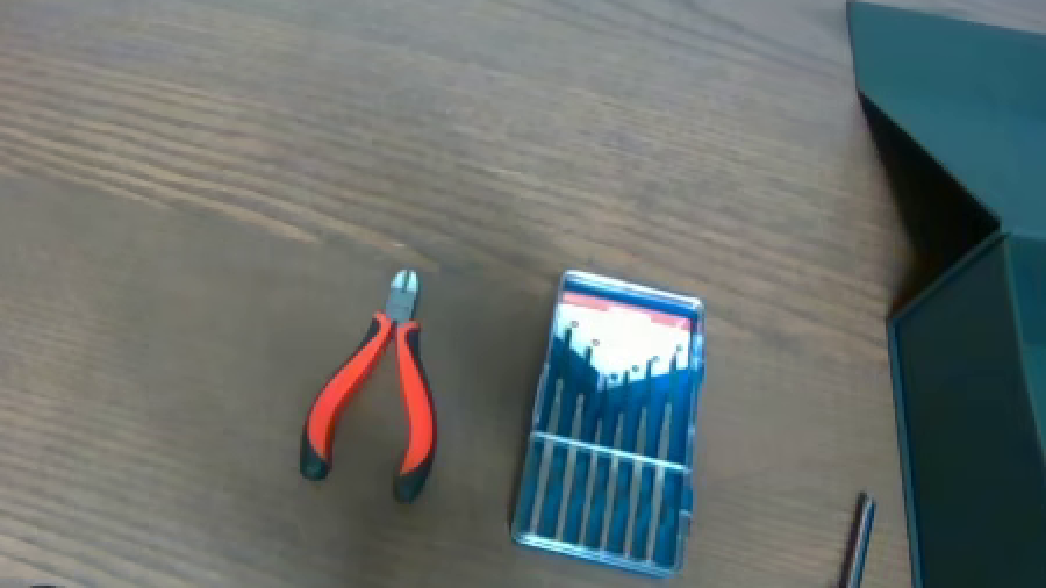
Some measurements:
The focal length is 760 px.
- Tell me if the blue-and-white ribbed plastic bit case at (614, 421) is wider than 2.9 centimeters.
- Yes.
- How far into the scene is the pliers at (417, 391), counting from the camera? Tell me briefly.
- Roughly 33.4 centimeters.
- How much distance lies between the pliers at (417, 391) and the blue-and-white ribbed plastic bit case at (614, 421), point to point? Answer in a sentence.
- They're about 8.8 centimeters apart.
